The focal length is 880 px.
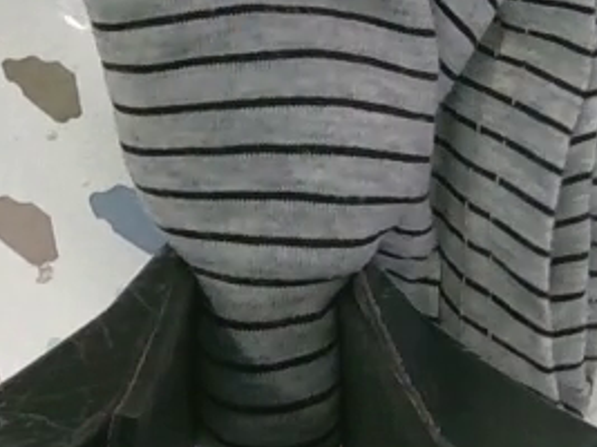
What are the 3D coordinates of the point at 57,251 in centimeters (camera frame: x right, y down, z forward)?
(-5.1, 0.6, 18.5)

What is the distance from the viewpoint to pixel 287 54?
0.363 feet

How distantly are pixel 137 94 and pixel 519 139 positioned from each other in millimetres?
59

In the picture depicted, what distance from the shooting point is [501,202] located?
13.9cm

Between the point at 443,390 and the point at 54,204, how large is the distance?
118 mm

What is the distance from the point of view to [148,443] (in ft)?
0.271

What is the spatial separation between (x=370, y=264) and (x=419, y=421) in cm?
5.3

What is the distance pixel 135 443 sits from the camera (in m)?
0.075

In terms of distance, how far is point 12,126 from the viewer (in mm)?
181

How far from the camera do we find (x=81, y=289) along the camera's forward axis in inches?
7.30

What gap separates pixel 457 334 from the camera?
5.96 inches

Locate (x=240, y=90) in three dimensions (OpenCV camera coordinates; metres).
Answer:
(-0.007, -0.017, 0.111)

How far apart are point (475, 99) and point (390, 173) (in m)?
0.026

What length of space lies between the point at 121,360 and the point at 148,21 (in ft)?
0.137

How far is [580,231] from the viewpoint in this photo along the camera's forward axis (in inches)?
5.58

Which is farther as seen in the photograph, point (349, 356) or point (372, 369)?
point (349, 356)

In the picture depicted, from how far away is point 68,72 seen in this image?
0.576 ft

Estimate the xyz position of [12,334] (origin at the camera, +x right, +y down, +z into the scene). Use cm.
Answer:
(-6.2, 2.4, 19.1)
